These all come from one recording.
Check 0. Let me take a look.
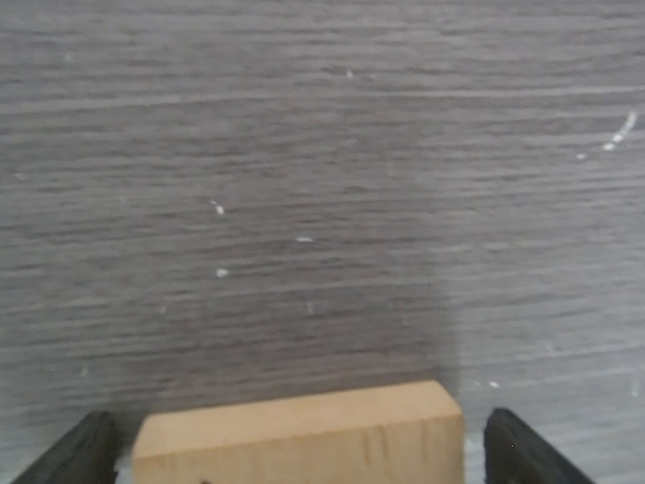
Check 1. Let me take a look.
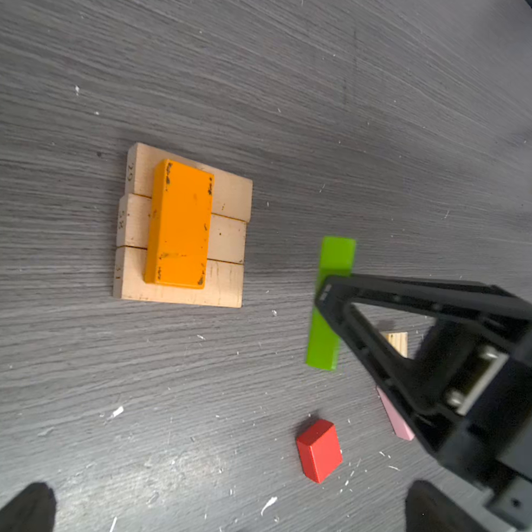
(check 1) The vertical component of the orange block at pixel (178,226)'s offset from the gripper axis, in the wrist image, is 3.7 cm up.
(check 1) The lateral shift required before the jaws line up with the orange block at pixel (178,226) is 2.0 cm left.
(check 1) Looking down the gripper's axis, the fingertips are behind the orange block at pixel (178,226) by 11.8 cm.
